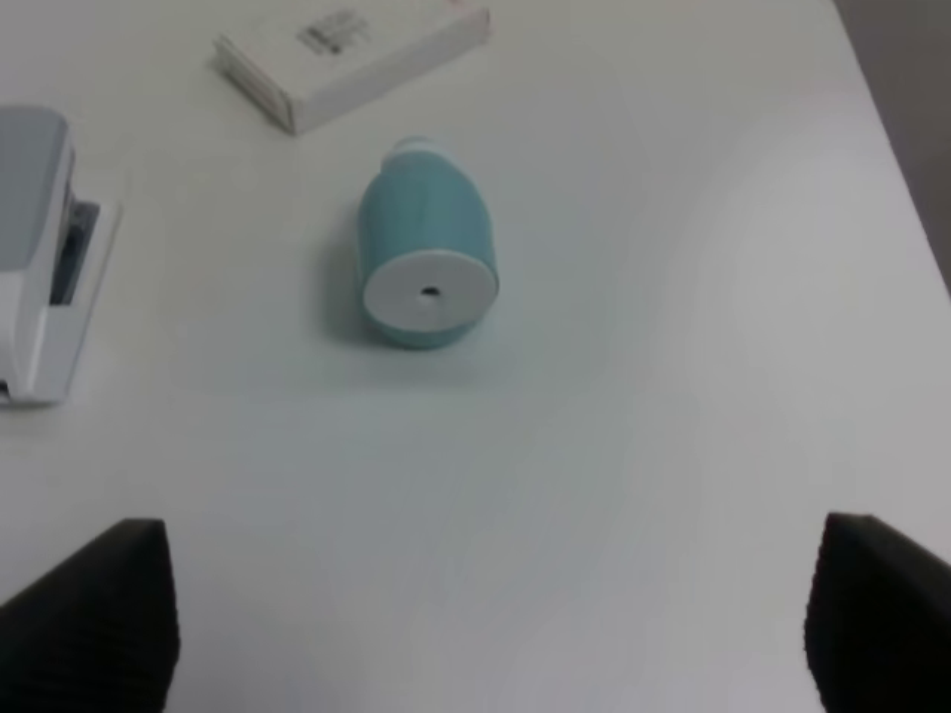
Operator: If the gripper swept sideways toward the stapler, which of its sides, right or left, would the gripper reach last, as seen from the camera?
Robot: left
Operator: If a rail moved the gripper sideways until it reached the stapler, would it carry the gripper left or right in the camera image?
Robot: left
